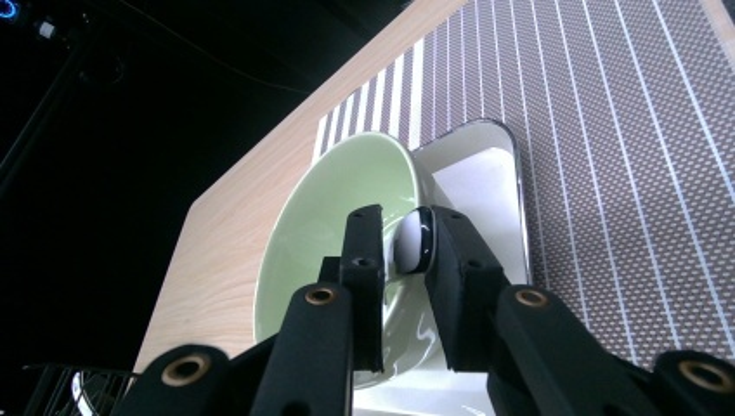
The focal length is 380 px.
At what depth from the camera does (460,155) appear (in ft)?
0.709

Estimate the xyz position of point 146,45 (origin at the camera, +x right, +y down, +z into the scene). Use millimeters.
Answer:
(-787, -585, 1338)

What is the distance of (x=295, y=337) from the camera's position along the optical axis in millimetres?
60

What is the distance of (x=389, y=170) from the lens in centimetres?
19.2

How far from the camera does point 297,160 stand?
0.422 metres

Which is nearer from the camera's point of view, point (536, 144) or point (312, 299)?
point (312, 299)

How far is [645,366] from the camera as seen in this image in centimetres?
12.2

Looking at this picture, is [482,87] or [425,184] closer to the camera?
[425,184]

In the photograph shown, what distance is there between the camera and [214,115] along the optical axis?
1.480 metres

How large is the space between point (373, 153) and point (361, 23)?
1486 millimetres

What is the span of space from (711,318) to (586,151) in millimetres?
79

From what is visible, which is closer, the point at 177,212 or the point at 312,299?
the point at 312,299

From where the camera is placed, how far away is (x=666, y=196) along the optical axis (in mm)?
137

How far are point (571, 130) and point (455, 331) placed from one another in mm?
140

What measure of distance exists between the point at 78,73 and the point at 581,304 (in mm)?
1508

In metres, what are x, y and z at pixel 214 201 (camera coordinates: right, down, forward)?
(-0.260, -0.012, 0.644)

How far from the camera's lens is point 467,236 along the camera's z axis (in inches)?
3.46

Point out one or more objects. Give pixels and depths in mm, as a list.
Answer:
- white square plate [484, 170]: 203 mm
- pale green bowl [335, 203]: 219 mm
